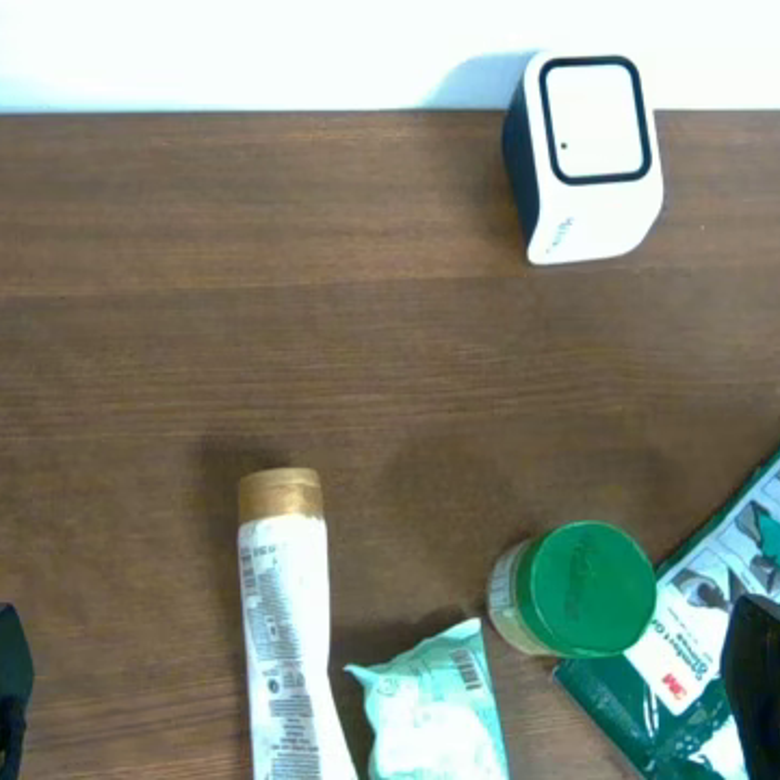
Question: Judging by the image, how wide do you think the small white box is?
(1) 9.3 inches (2) 6.0 inches (3) 14.2 inches (4) 3.9 inches
Answer: 4

Question: which one is more distant the packet seen at (x=430, y=692) or the small white box
(1) the packet (2) the small white box
Answer: 2

Question: What is the depth value of the tube?
(1) 4.4 inches (2) 7.8 inches (3) 2.5 inches (4) 13.9 inches
Answer: 4

